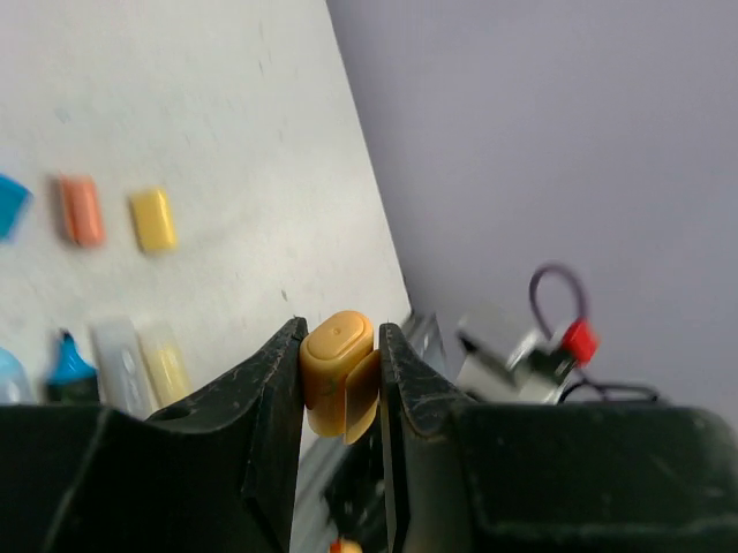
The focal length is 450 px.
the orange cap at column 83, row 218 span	4 cm.
